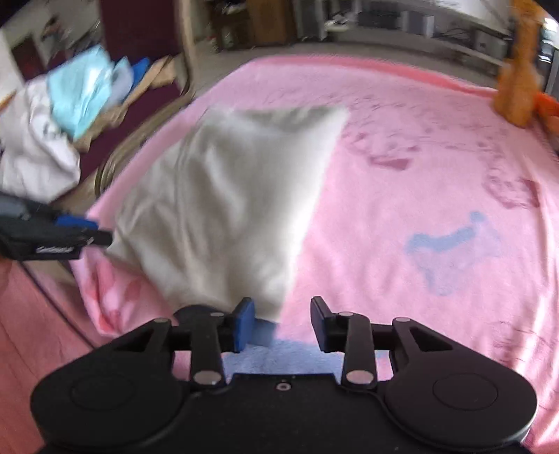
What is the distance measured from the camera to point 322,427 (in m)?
0.042

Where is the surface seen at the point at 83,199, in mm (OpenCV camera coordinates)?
(-345, -72, 343)

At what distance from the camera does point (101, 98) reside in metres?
0.290

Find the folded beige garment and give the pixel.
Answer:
[227,196]

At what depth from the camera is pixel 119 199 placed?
308mm

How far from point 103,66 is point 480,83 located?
2123mm

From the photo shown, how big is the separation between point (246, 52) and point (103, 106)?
6.683 ft

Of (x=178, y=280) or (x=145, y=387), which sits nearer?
(x=145, y=387)

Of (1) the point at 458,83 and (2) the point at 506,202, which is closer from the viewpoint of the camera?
(2) the point at 506,202

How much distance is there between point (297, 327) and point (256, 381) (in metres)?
0.135

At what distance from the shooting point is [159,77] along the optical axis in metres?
0.405

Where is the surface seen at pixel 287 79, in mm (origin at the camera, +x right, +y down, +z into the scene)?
(6, -322, 443)

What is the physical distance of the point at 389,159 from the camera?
10.93 inches

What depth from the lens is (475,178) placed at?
0.249 metres

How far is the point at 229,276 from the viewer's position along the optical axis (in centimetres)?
19.8

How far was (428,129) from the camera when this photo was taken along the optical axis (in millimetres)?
308

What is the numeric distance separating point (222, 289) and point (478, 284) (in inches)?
8.69

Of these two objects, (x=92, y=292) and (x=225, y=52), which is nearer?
(x=92, y=292)
